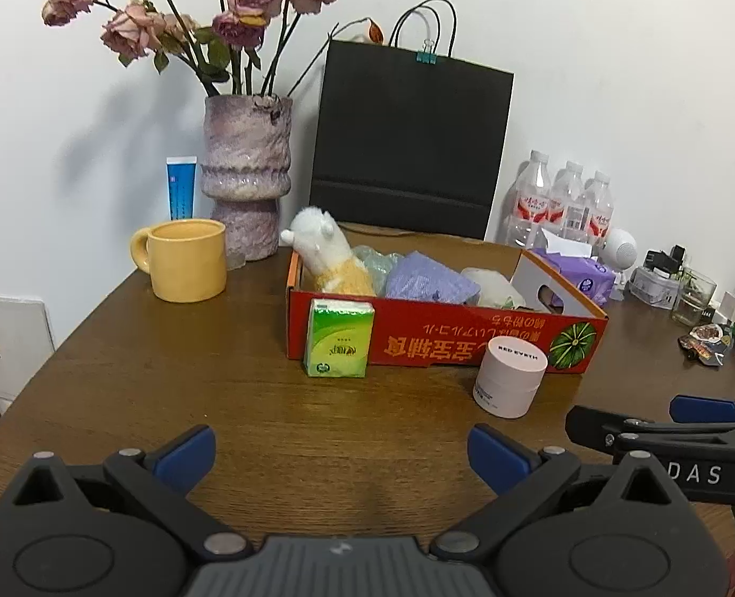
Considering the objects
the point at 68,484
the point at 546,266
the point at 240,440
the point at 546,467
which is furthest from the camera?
the point at 546,266

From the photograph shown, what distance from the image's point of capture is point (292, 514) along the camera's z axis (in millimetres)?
208

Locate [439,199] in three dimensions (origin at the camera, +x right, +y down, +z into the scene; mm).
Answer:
(101, -139, 537)

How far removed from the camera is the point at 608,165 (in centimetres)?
64.7

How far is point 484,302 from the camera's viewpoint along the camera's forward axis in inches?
18.29

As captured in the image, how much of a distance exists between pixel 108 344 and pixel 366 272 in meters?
0.274

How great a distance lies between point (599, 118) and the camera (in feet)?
1.992

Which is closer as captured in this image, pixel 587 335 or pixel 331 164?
pixel 587 335

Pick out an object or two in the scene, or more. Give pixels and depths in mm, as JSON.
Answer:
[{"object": "flowers", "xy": [187, 19], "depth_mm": 403}, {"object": "white wall", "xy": [639, 78], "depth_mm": 566}, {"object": "table", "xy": [134, 375], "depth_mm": 298}, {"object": "bench", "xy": [240, 396], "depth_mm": 299}]

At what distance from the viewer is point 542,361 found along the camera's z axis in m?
0.313

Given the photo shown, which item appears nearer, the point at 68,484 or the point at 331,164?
the point at 68,484

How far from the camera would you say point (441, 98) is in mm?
481

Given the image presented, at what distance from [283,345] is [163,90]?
504 mm

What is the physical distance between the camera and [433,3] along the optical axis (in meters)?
0.514

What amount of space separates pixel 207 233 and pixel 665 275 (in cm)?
87.7

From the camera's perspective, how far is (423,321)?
1.131 ft

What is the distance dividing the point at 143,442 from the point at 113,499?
0.197 metres

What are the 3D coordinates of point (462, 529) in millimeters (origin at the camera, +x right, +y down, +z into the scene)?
(18, 41, 62)
